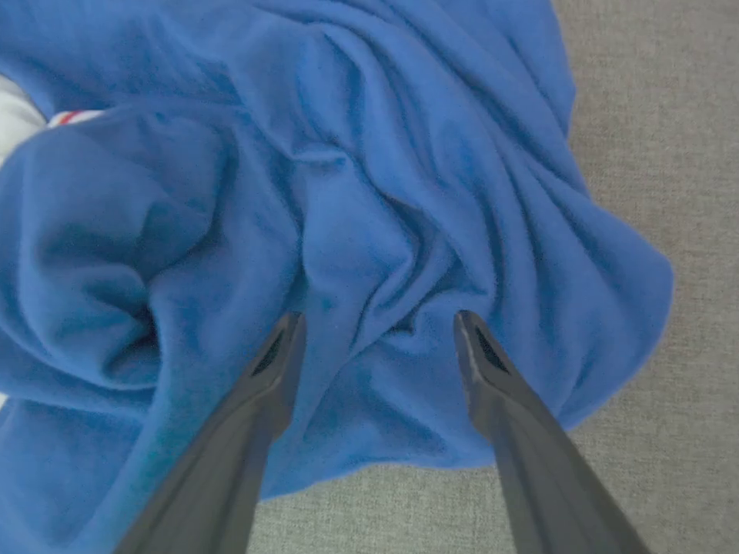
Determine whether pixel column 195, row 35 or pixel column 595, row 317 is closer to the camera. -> Pretty sure it's pixel column 595, row 317.
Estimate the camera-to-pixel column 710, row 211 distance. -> It's 5.5 inches away.
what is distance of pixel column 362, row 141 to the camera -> Looks like 5.3 inches.
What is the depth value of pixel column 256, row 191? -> Its depth is about 5.5 inches.
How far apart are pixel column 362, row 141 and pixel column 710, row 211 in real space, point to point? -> Roughly 5.5 inches.
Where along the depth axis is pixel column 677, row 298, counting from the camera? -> Roughly 5.4 inches from the viewpoint.
